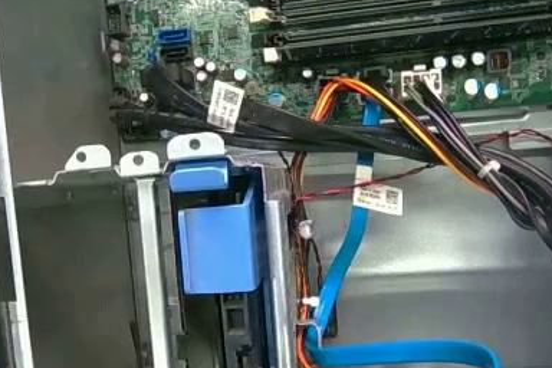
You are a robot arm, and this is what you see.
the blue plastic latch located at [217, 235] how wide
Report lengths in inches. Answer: The breadth of the blue plastic latch located at [217, 235] is about 0.9 inches.
